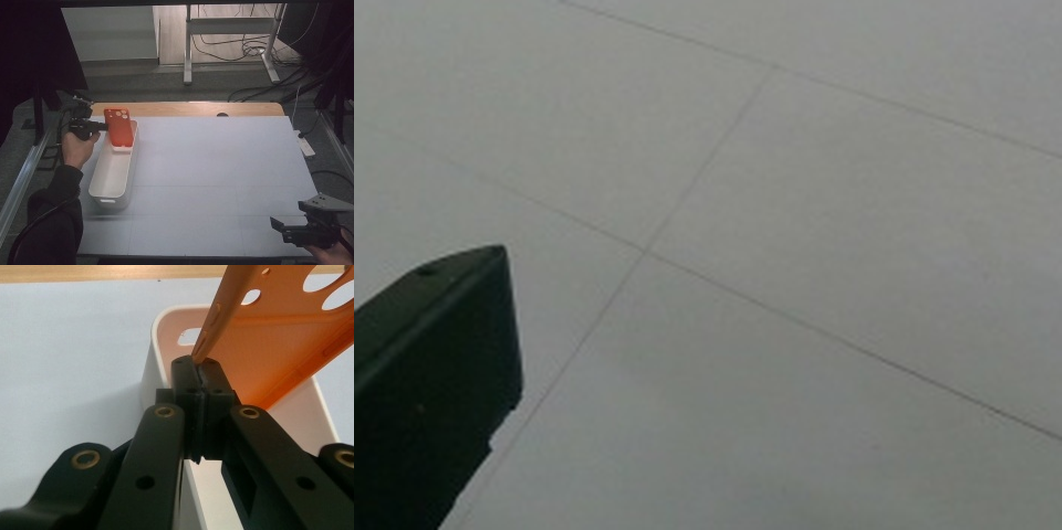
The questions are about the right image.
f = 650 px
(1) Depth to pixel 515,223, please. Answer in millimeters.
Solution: 243 mm from the camera.
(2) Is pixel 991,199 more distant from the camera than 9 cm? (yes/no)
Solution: Yes
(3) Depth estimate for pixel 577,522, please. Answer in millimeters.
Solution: Estimated at 189 mm.
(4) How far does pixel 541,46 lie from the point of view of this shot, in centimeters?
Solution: 28.6 cm or so.
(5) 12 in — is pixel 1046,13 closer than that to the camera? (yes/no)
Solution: Yes
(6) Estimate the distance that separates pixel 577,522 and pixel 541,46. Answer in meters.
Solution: Somewhere around 0.197 m.
